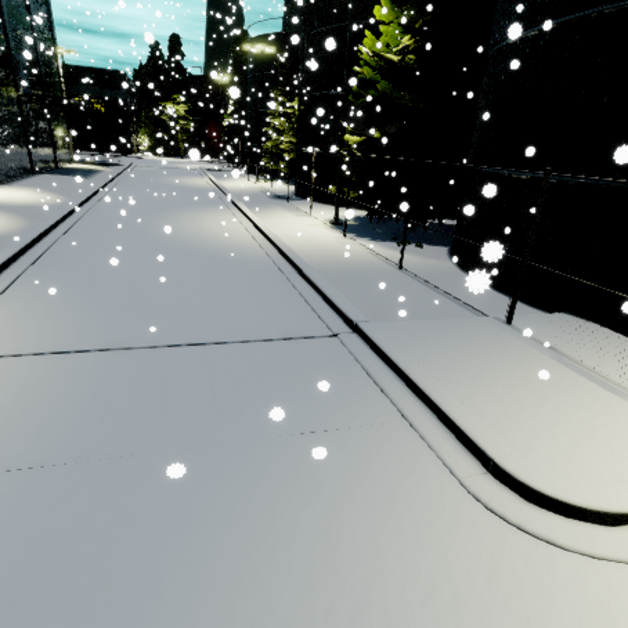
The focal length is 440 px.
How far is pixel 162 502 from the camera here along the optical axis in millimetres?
4302

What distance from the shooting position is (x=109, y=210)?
21471 mm

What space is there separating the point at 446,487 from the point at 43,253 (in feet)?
43.2

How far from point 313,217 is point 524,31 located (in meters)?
12.7

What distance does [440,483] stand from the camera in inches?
188

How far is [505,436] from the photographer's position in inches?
208

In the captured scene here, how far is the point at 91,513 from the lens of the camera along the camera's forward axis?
413 centimetres

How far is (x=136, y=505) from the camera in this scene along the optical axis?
4.25m

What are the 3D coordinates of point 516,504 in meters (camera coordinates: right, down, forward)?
(2.14, 2.02, 4.43)

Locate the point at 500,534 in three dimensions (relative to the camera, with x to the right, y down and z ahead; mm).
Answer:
(1843, 2192, 4124)

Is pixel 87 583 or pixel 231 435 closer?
pixel 87 583

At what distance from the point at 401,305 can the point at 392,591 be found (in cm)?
777

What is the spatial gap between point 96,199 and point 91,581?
24.1 m

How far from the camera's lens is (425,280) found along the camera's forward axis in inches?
485

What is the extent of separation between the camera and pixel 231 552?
3774 mm

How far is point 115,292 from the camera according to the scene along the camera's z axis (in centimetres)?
1043

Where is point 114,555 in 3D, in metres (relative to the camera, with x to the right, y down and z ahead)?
(-1.74, 2.12, 3.71)

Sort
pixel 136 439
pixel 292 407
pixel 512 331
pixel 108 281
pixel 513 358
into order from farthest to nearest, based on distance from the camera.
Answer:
pixel 108 281 → pixel 512 331 → pixel 513 358 → pixel 292 407 → pixel 136 439

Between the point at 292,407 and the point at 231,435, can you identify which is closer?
the point at 231,435

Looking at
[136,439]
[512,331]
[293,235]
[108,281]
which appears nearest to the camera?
[136,439]

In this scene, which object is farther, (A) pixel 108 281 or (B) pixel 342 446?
(A) pixel 108 281

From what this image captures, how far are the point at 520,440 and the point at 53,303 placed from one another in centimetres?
926

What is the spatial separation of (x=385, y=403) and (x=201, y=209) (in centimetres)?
1985
